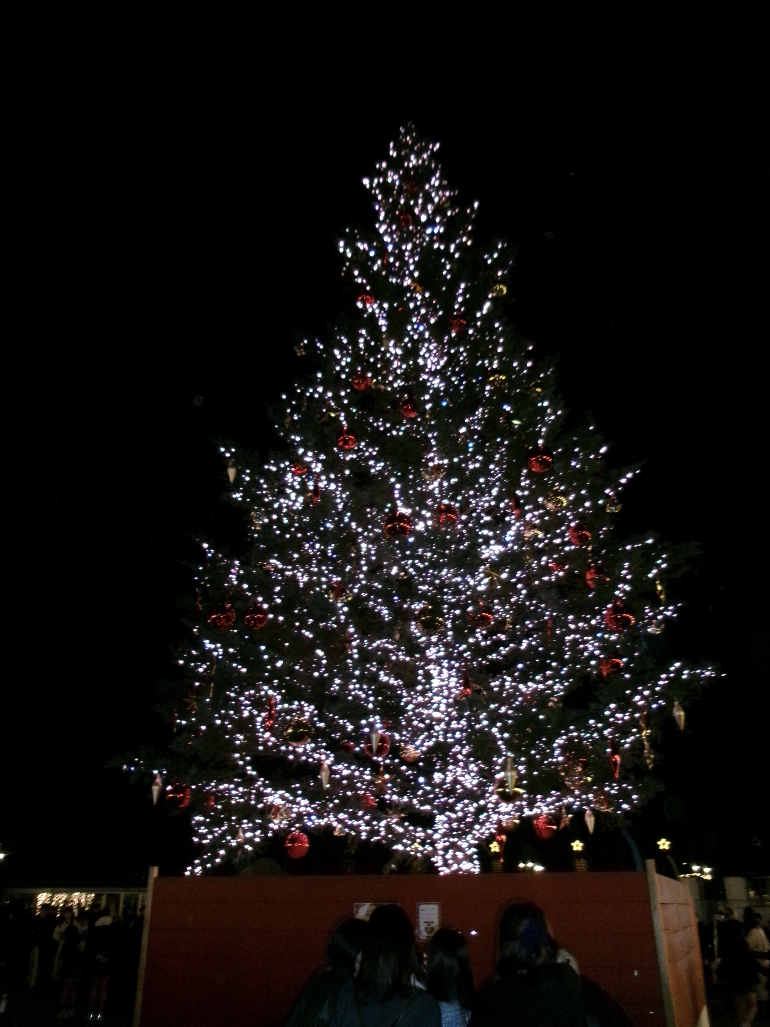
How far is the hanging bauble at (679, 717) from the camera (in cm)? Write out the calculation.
Endpoints: (675, 700), (681, 731)
Physical size ~ 33.8 cm
Apparent size = sqrt((681 - 675)**2 + (731 - 700)**2) = 32 px
Focal length ~ 830 px
Depth = focal length * physical size / apparent size = 830 * 33.8 / 32 = 876.7 cm
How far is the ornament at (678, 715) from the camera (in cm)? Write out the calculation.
Endpoints: (675, 700), (681, 731)
Physical size ~ 33.9 cm
Apparent size = sqrt((681 - 675)**2 + (731 - 700)**2) = 32 px
Depth = focal length * physical size / apparent size = 830 * 33.9 / 32 = 879.3 cm
